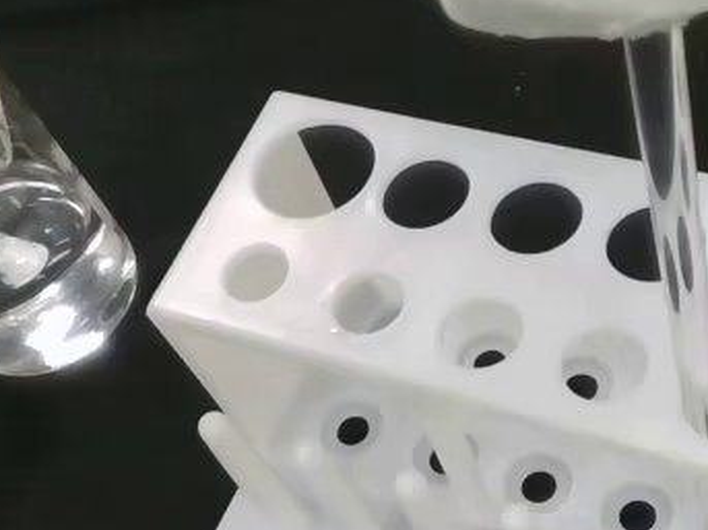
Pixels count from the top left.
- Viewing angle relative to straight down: 38°
